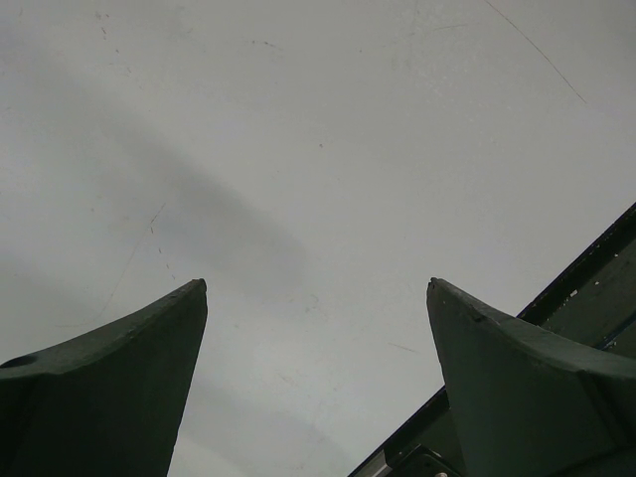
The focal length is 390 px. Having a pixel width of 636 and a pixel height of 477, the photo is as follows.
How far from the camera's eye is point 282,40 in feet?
0.95

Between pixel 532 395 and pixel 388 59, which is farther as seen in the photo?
pixel 388 59

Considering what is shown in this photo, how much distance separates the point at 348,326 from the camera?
0.36 metres

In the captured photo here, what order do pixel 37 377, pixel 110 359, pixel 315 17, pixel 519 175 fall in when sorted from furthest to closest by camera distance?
pixel 519 175, pixel 315 17, pixel 110 359, pixel 37 377

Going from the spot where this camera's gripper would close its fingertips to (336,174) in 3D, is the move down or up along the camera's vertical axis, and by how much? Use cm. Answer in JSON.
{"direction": "up", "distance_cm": 7.1}

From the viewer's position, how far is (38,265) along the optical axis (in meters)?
0.35

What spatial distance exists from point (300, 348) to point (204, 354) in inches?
3.69

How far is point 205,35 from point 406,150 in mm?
179

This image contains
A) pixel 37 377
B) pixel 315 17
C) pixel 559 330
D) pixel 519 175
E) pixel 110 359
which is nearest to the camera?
pixel 37 377

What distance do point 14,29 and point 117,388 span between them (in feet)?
1.12

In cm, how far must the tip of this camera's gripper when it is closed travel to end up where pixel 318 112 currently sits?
19.4

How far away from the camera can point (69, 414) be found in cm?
6.7

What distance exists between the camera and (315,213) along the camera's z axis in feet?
1.07

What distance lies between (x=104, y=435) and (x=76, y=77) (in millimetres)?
316

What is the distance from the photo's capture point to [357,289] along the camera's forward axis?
347mm

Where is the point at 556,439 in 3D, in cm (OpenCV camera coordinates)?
(4.2, 3.6, 6.9)

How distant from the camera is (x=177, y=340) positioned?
0.12 metres

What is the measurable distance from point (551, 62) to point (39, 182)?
1.399ft

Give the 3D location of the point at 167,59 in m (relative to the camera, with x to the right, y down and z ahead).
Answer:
(-0.120, -0.139, 0.295)

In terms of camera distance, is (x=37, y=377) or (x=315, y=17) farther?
(x=315, y=17)

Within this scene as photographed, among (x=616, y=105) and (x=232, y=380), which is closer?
(x=616, y=105)

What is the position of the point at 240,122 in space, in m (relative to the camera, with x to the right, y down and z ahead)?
(-0.066, -0.094, 0.307)

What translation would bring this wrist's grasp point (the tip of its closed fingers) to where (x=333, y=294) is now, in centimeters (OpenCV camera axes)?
(1.1, 3.2, 19.9)

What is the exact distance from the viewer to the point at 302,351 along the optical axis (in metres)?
0.37

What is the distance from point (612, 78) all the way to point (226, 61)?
0.975 feet

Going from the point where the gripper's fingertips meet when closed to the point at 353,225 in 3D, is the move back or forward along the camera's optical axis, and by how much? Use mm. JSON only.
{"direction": "forward", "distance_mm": 180}

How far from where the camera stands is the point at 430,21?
28.3 cm
